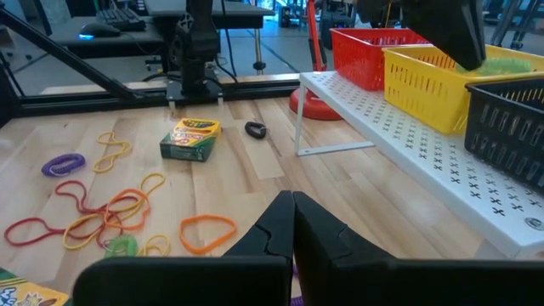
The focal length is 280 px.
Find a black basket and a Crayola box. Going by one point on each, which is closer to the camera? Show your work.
Black basket: pixel (505, 124), depth ~ 19.1 cm
Crayola box: pixel (188, 143), depth ~ 43.8 cm
Compare the depths: 19.1 < 43.8
Closer: black basket
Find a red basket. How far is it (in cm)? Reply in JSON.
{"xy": [358, 42], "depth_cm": 32.5}
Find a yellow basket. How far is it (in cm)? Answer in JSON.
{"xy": [426, 90], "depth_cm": 25.5}
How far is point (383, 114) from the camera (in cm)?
28.8
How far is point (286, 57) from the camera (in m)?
3.305
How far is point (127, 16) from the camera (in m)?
1.085
